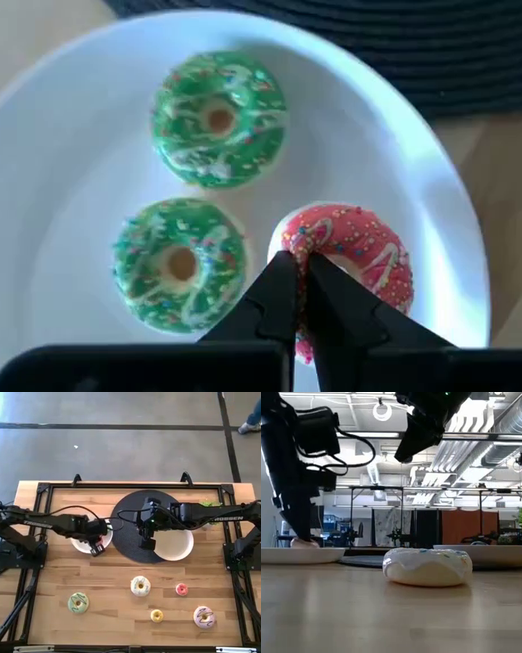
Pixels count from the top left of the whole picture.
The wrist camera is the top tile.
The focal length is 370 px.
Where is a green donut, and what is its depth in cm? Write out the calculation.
Location: (221, 301)
Edge pixels: (180, 198), (180, 332)
Size in the image = 332 - 198 = 134 px
Physical size ≈ 4.6 cm
Depth = focal length · physical size / size in the image = 370 · 4.6 / 134 = 12.7 cm
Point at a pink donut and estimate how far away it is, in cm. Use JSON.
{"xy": [364, 257], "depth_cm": 10.7}
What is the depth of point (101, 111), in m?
0.139
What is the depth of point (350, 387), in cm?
6.6
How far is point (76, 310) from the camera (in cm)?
14.6
